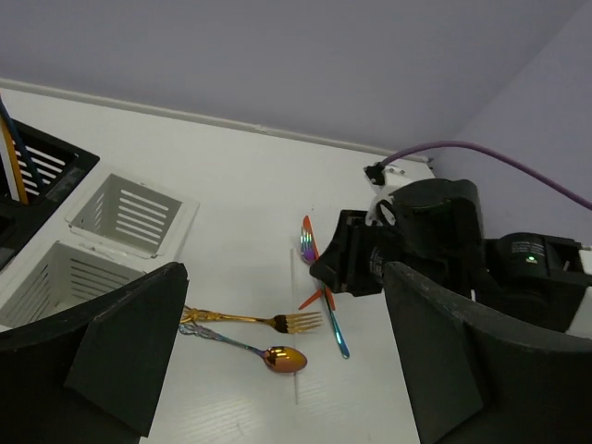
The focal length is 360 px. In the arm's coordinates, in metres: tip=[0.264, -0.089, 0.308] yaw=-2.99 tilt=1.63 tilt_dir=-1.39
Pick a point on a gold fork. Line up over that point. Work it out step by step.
Gold fork: at (251, 320)
Where the gripper would land: (161, 435)
Gap right in the picture ≈ 0.078 m
Gap up in the picture ≈ 0.142 m
Picture right, in the arm's axes = (cos(yaw), sin(yaw)) = (cos(-2.99), sin(-2.99)) = (-0.989, -0.151)
Picture up, in the arm's axes = (-sin(yaw), cos(yaw)) = (0.151, -0.989)
Move = gap right · picture right + gap up · picture up = 0.078 · (-0.989, -0.151) + 0.142 · (0.151, -0.989) = (-0.056, -0.152) m
New position = tip + move = (0.264, -0.089) + (-0.056, -0.152) = (0.208, -0.241) m
Distance to move = √((-0.056)² + (-0.152)²) = 0.162 m
Lined up before the move (within 0.02 m)? 0.162 ≥ 0.02, so no
